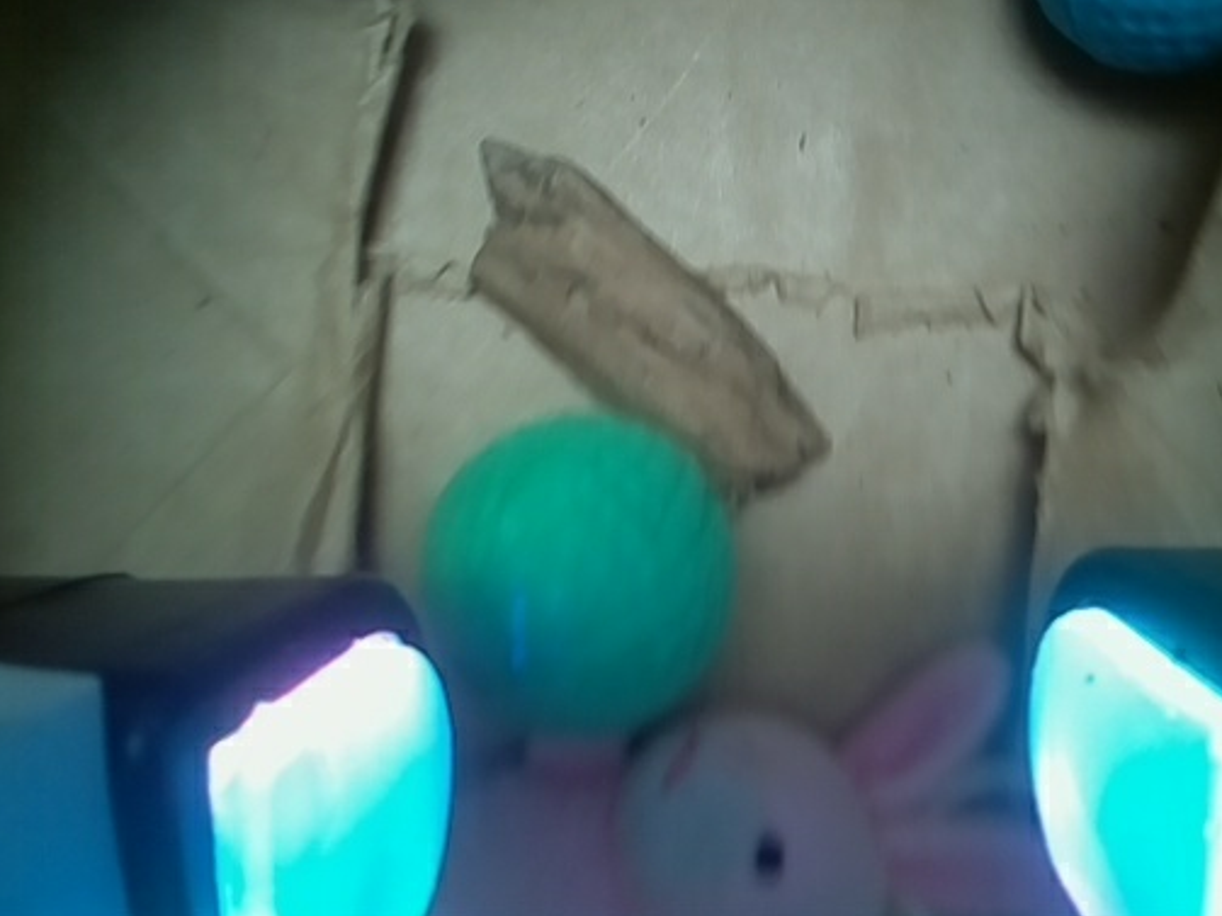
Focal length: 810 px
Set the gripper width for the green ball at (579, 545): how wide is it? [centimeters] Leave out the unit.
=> 4
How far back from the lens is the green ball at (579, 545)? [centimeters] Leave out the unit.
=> 9
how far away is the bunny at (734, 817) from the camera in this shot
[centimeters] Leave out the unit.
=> 9
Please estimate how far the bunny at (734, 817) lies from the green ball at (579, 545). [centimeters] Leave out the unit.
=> 4
